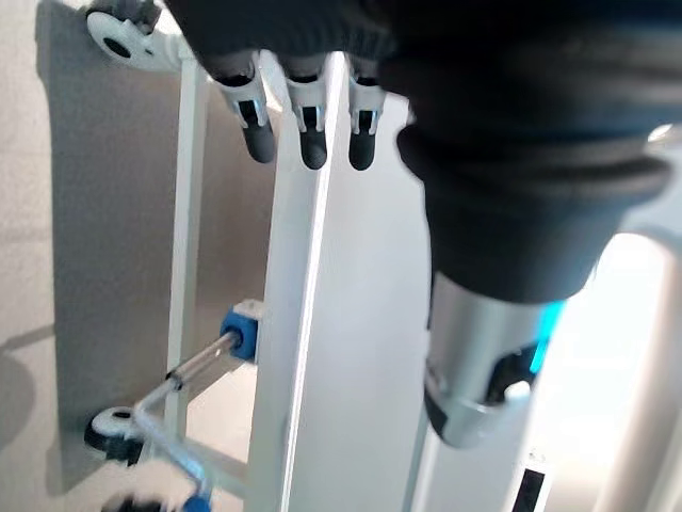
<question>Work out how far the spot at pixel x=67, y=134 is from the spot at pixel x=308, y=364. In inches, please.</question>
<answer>19.4 in.</answer>
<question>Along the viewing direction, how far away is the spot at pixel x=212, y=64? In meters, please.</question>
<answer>0.094 m.</answer>
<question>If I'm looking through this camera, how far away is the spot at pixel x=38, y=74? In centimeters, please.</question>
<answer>42.9 cm.</answer>
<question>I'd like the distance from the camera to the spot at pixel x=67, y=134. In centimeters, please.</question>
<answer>46.5 cm.</answer>
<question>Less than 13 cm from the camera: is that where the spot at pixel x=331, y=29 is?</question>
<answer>Yep.</answer>
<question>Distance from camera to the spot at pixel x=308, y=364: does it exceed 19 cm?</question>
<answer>Yep.</answer>
